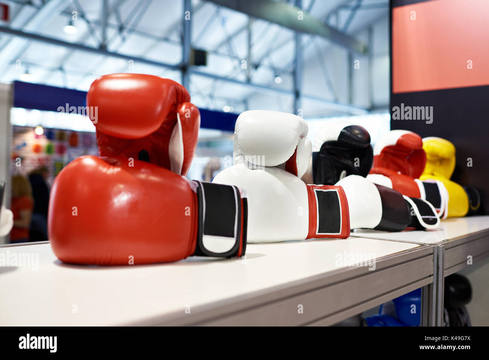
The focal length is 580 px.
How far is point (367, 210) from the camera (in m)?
1.15
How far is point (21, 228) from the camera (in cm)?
187.7
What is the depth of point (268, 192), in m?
1.03
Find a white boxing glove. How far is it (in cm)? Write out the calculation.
Pixel: (287, 205)
Edge pixels: (213, 180), (349, 226)
Apparent span = √((349 - 213)² + (226 - 180)²) = 144 px
True span ≈ 25.9 cm
Depth = focal length × true span / apparent span = 580 × 25.9 / 144 = 104.3 cm
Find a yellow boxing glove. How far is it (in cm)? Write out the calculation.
Pixel: (445, 172)
Edge pixels: (430, 137), (461, 215)
Apparent span = √((461 - 430)² + (215 - 137)²) = 84 px
True span ≈ 22.4 cm
Depth = focal length × true span / apparent span = 580 × 22.4 / 84 = 154.7 cm
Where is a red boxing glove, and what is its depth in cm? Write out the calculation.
Pixel: (141, 214)
Edge pixels: (50, 208), (245, 223)
Apparent span = √((245 - 50)² + (223 - 208)²) = 196 px
True span ≈ 28.8 cm
Depth = focal length × true span / apparent span = 580 × 28.8 / 196 = 85.2 cm
